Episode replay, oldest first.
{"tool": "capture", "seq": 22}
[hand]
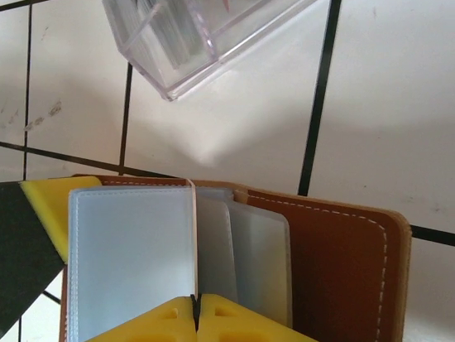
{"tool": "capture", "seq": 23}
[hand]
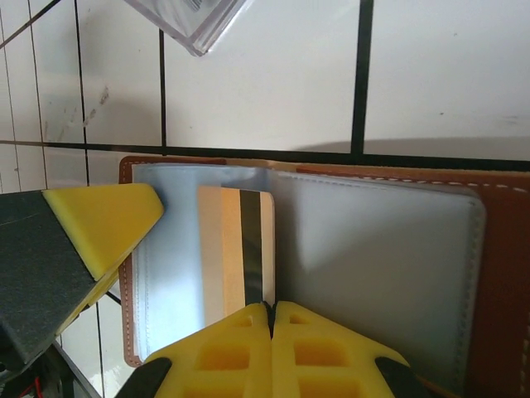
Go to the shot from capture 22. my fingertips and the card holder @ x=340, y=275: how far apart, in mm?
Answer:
Looks like 52 mm.
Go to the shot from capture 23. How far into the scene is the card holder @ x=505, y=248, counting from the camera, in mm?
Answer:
About 64 mm.
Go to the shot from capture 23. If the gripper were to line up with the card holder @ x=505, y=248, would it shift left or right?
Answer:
Right, that's it.
